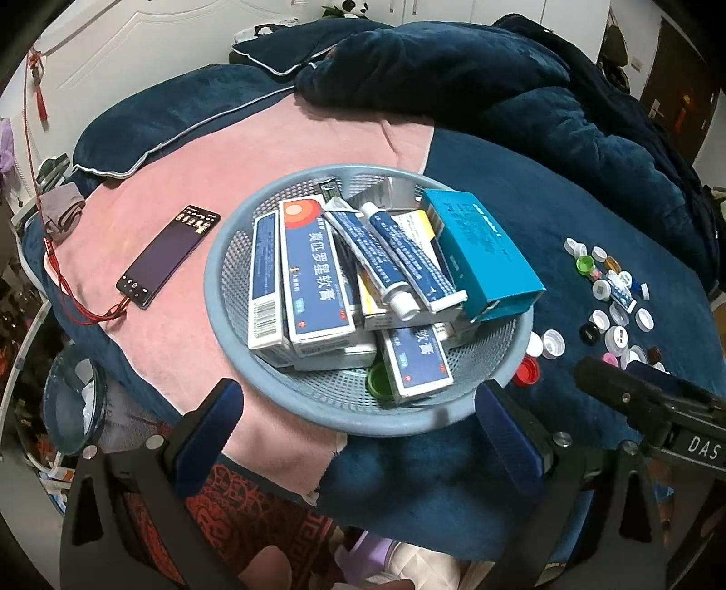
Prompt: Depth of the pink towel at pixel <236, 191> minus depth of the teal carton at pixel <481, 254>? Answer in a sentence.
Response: Relative to the teal carton at pixel <481, 254>, the pink towel at pixel <236, 191> is further back by 0.172 meters.

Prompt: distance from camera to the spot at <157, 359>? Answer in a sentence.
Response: In this image, the depth of the spot at <157, 359> is roughly 0.232 meters.

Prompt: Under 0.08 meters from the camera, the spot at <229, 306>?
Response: No

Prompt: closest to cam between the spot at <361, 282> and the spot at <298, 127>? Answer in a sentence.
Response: Of the two, the spot at <361, 282> and the spot at <298, 127>, the one nearest the camera is the spot at <361, 282>.

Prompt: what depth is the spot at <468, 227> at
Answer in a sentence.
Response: In camera coordinates, the spot at <468, 227> has a depth of 0.204 meters.

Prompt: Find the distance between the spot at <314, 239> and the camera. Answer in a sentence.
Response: Measured from the camera, the spot at <314, 239> is 0.190 meters away.

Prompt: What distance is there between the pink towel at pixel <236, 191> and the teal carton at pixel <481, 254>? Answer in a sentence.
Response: The pink towel at pixel <236, 191> and the teal carton at pixel <481, 254> sit about 0.346 meters from each other.

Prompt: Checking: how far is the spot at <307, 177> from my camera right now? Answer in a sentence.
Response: Judging by eye, the spot at <307, 177> is 0.258 meters from the camera.

